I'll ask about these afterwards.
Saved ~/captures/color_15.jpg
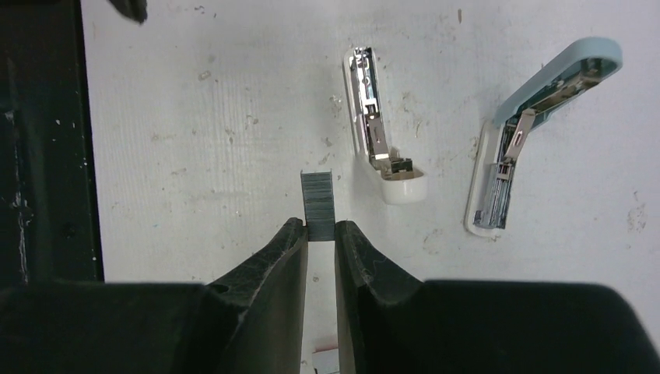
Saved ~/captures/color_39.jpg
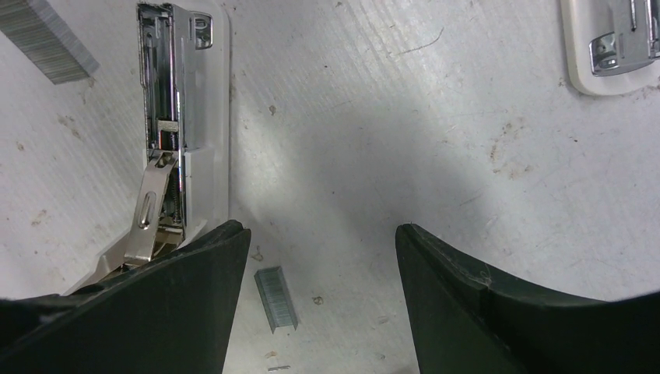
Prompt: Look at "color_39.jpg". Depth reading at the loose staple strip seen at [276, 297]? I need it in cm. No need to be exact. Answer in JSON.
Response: {"estimate_cm": 17}

